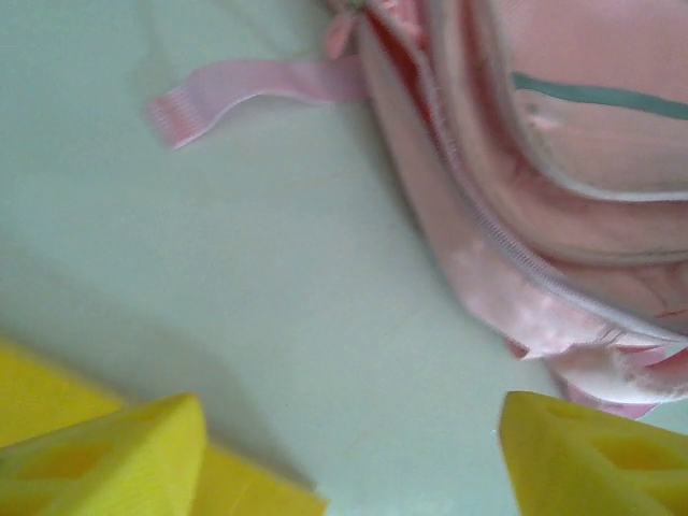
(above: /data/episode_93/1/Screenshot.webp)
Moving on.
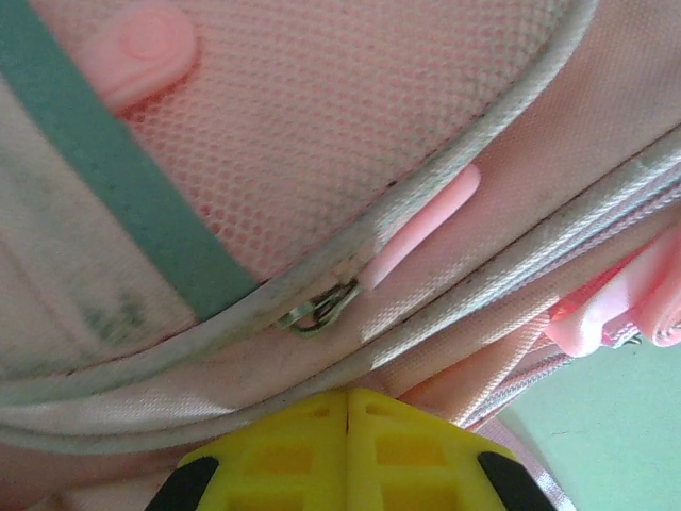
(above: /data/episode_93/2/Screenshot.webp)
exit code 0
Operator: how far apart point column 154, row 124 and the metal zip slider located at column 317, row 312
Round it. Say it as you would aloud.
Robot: Five centimetres.
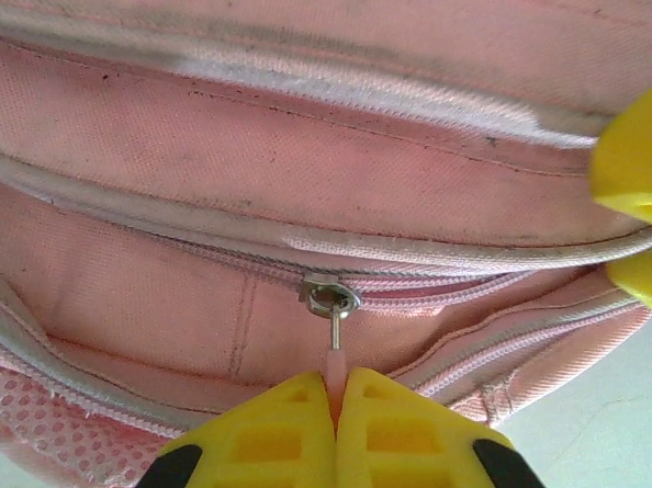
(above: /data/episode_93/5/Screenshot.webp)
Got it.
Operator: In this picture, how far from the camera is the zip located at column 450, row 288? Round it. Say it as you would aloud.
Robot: Eleven centimetres.
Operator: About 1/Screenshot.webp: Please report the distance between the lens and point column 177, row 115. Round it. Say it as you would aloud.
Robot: Twenty centimetres.
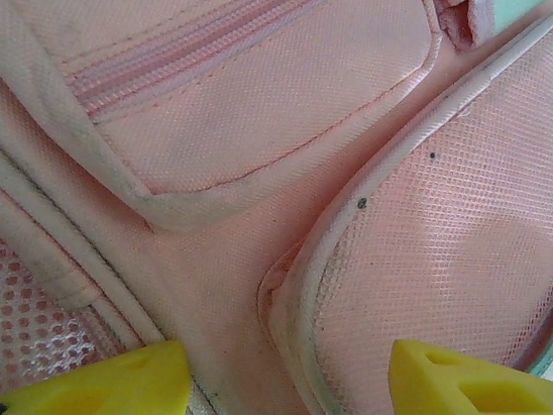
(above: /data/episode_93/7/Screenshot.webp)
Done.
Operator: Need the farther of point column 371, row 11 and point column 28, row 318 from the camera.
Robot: Point column 371, row 11.
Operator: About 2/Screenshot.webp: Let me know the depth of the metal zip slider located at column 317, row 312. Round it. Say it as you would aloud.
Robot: Eight centimetres.
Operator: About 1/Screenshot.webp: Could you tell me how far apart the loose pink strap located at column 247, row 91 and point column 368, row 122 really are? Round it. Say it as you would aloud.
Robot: Seven centimetres.
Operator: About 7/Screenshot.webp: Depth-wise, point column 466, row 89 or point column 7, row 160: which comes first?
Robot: Point column 7, row 160.
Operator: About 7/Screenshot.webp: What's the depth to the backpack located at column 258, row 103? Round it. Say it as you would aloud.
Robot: Nine centimetres.
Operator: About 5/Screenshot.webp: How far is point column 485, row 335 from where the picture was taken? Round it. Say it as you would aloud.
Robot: Twelve centimetres.
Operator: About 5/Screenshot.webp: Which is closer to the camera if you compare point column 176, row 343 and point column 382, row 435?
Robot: Point column 382, row 435.
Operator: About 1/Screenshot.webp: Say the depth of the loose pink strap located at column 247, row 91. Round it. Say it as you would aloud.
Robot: Twenty-one centimetres.
